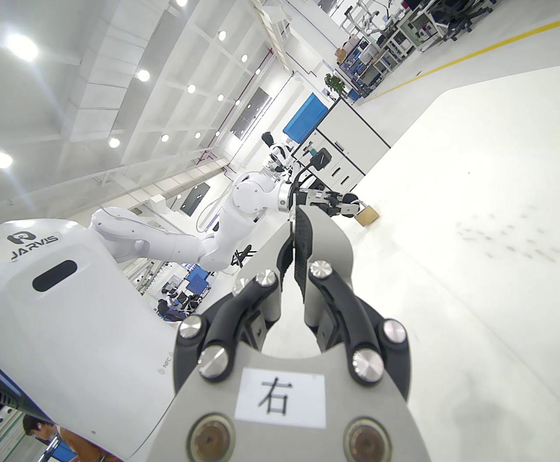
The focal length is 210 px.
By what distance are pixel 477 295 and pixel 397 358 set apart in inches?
8.40

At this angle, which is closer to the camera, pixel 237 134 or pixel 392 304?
pixel 392 304

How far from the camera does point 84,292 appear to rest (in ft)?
1.038

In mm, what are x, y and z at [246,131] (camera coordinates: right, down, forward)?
(-1098, -2543, 5814)

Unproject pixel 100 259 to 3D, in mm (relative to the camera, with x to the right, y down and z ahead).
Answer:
(-343, 70, 365)

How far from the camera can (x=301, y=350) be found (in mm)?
401

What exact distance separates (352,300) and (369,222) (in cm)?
42.6

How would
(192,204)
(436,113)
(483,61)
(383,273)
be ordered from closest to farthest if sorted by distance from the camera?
(383,273), (436,113), (483,61), (192,204)

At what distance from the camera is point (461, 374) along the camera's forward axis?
17.4cm

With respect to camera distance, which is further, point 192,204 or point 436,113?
point 192,204

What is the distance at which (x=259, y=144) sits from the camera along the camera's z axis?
5642 millimetres

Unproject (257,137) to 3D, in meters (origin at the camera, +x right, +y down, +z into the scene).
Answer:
(-0.742, -2.286, 5.653)

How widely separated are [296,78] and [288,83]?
9.55 inches

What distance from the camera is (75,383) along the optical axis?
261 millimetres

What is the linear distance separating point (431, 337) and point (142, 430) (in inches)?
16.65

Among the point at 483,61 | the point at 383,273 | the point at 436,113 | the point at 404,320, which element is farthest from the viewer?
the point at 483,61

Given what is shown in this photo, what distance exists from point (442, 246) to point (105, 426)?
0.547 metres

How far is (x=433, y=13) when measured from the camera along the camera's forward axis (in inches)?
121.41

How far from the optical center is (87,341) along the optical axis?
0.290 metres

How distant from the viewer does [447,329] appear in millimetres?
208

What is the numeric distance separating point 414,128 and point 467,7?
433.9 centimetres

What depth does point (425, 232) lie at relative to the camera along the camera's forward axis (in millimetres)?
316

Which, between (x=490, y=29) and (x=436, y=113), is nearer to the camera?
(x=436, y=113)
